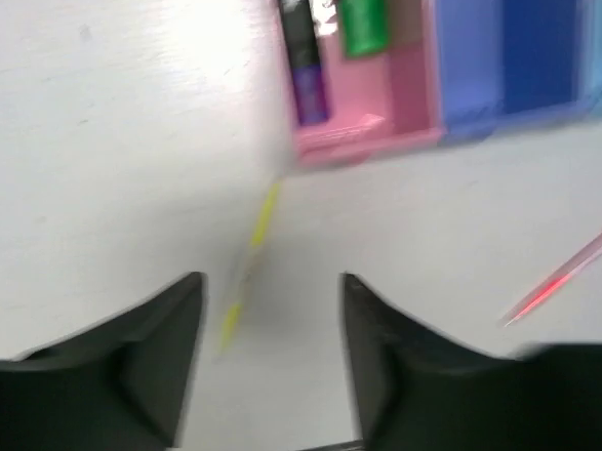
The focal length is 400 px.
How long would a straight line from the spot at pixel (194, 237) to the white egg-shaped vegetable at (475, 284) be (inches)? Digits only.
No white egg-shaped vegetable in view

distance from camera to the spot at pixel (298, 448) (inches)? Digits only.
13.4

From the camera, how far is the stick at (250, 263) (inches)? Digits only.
11.5

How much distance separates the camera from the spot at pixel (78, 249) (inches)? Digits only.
10.9

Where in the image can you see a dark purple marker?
(309, 84)

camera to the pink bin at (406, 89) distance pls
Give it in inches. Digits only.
9.4

